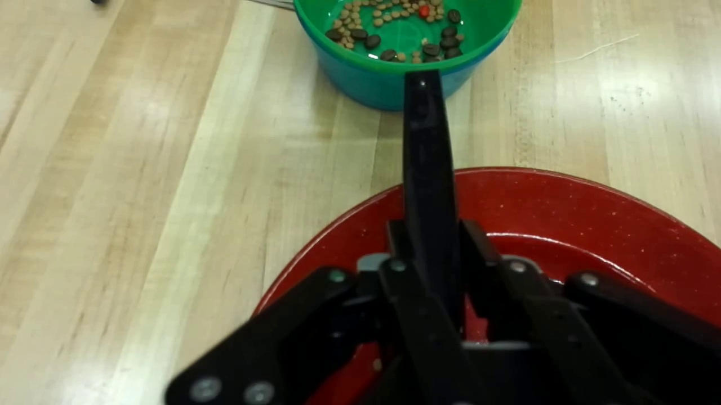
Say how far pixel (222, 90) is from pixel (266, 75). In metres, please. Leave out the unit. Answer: 0.029
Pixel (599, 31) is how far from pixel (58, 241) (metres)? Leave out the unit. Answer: 0.350
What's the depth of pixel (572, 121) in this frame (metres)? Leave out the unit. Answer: 0.248
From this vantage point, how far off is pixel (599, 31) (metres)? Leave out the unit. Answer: 0.274
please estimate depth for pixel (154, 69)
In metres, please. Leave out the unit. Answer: 0.262
